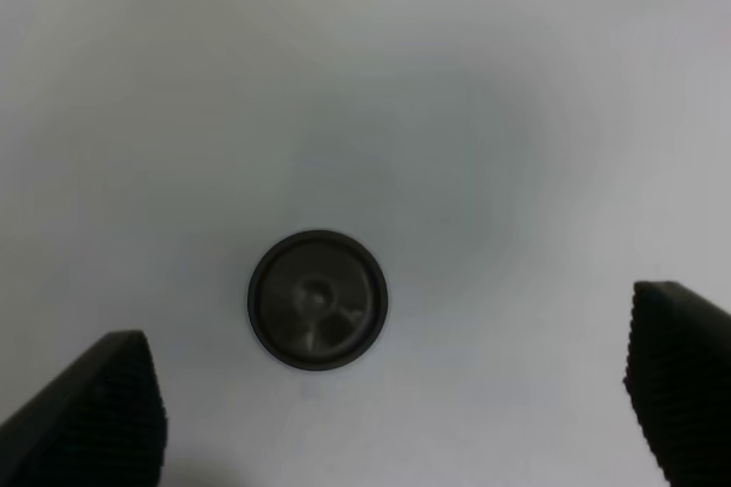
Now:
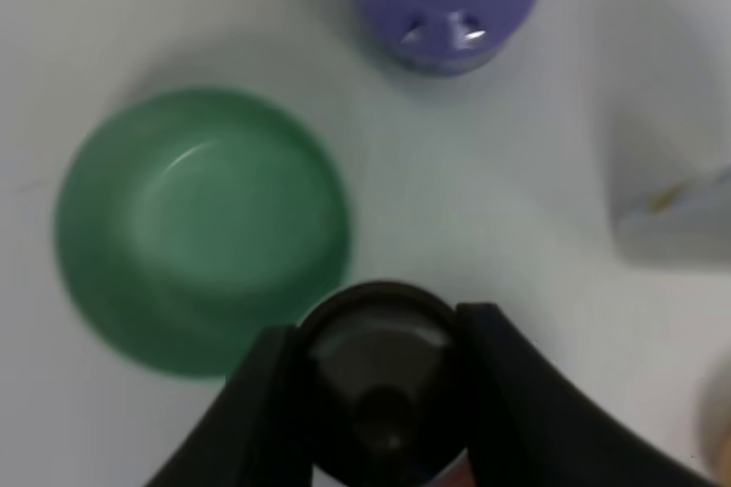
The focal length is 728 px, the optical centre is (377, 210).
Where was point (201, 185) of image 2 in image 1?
out of view
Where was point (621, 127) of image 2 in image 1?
out of view
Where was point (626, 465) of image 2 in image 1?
on the gripper
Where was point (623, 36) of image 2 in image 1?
out of view
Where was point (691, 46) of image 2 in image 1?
out of view
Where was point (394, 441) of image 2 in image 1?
moved
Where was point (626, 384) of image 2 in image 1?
out of view
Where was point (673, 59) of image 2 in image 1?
out of view
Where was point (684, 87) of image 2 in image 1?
out of view
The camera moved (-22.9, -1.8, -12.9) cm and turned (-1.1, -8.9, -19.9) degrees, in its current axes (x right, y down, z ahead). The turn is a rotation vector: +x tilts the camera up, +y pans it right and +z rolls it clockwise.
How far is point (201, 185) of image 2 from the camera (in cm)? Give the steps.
Match in image 1: out of view, so can't triangulate
Estimated depth ~ 32.7 cm
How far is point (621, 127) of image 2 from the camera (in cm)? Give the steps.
Match in image 1: out of view, so can't triangulate
Estimated depth ~ 33.0 cm
